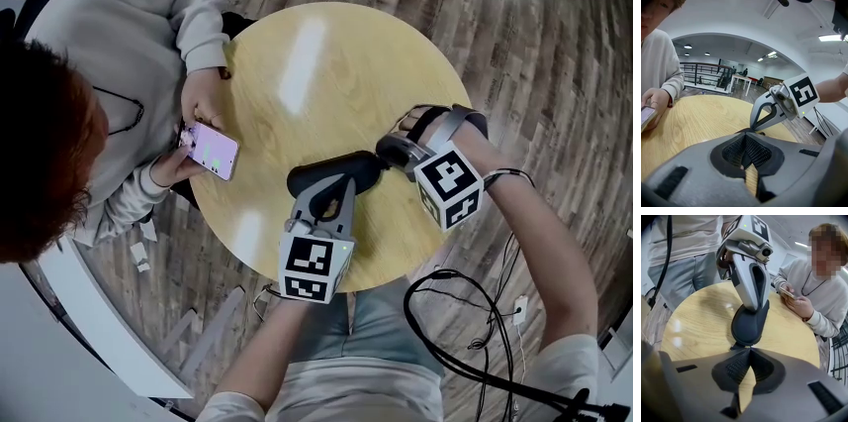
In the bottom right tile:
Input: Is point (721, 303) nearer to the camera than the case seen at (749, 324), or the other way round?
Output: case seen at (749, 324)
Input: Depth reading at point (761, 345) (cm)? Digits only.
Output: 14.5
Input: What depth does the camera see point (698, 341) at (cm)? Digits only.
Output: 12.0
Input: Which has more distance from the camera: point (698, 350) or point (736, 305)?
Output: point (736, 305)
Input: Point (721, 303) from the case seen at (749, 324), distance (cm)? Digits only.
Output: 14.3
Input: how far point (698, 350) from point (748, 329)
Measure in cm. Digits only.
Output: 11.6
Input: Work out how far point (721, 293) is from the camera's viewpoint. Measure in cm. Digits only.
Output: 23.4
Input: i need the depth for point (748, 329)
Measure in cm. Digits only.
Output: 10.6
